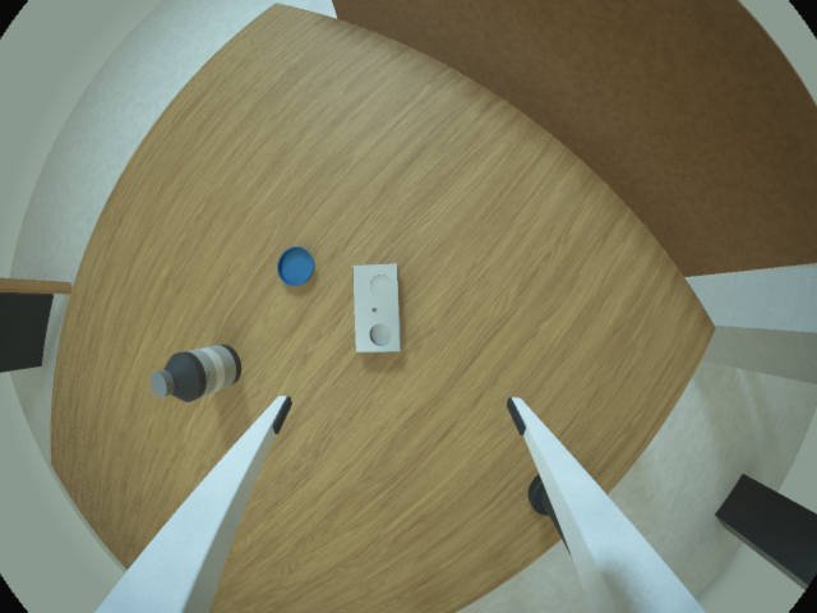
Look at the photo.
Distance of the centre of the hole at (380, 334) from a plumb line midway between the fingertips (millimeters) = 40
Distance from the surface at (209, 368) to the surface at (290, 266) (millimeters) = 170
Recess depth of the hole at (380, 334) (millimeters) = 17
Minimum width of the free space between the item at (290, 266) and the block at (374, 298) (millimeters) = 55
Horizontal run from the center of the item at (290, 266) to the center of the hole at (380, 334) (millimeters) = 143
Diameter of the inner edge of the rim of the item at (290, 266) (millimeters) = 49
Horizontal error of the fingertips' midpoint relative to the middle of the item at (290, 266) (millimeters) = 180
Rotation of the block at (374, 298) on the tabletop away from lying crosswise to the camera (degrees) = 88
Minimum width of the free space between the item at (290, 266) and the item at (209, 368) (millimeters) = 130
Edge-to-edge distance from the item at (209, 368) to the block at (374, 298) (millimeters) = 182
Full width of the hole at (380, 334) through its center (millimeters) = 26
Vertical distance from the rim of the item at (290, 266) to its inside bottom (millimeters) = 9
